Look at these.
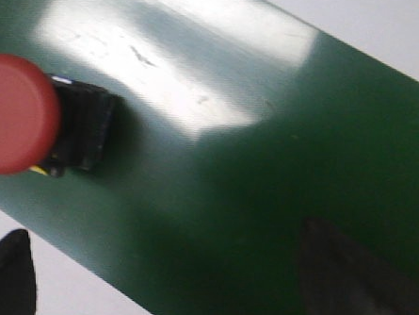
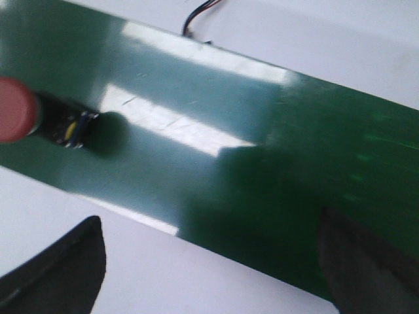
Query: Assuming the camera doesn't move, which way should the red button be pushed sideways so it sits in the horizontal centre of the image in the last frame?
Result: right
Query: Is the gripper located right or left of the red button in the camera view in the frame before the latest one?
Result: right
